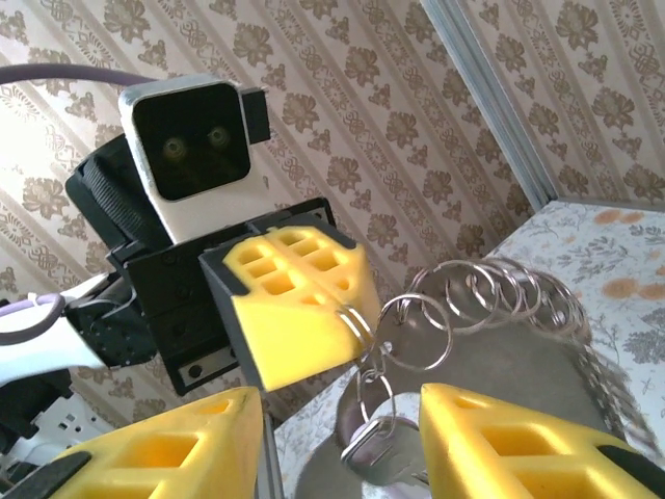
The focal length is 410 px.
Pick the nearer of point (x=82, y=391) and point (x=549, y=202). point (x=82, y=391)
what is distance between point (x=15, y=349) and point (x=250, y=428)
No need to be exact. around 33 cm
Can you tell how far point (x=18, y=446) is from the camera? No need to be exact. around 38 cm
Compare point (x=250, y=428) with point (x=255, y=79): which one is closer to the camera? point (x=250, y=428)
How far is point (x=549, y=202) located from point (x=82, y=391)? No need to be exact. around 98 cm
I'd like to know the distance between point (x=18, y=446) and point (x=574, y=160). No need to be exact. around 90 cm
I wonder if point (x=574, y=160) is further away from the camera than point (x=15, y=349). yes
